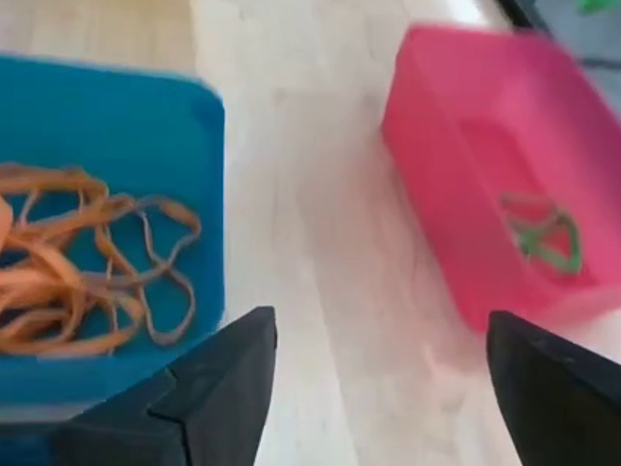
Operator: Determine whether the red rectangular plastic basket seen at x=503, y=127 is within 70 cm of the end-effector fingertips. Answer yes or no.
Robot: yes
